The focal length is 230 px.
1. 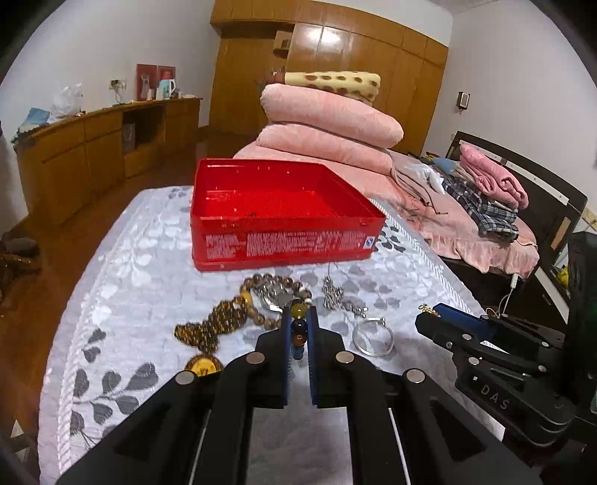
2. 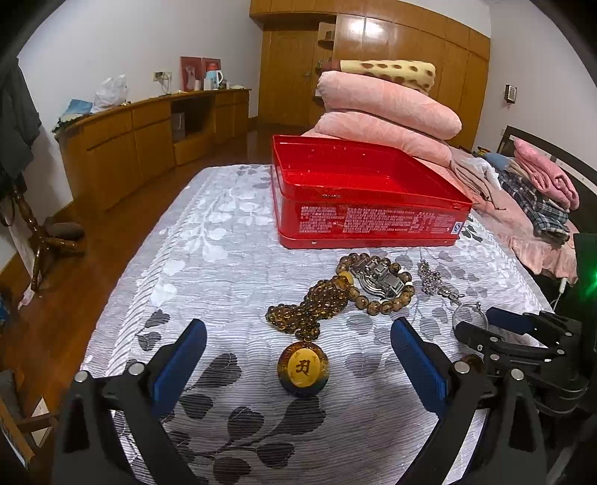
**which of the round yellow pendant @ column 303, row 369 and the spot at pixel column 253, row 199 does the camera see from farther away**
the spot at pixel column 253, row 199

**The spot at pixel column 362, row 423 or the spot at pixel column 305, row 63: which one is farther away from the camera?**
the spot at pixel column 305, row 63

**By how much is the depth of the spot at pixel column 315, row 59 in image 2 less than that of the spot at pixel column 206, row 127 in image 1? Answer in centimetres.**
63.5cm

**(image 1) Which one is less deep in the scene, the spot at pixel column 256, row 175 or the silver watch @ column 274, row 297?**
the silver watch @ column 274, row 297

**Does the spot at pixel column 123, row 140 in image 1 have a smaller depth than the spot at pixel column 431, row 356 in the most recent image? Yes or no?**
no

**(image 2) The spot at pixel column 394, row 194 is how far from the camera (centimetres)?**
20.2cm

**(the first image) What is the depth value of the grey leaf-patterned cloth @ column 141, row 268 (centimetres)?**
22.2cm

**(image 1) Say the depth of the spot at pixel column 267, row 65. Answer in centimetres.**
268.4cm

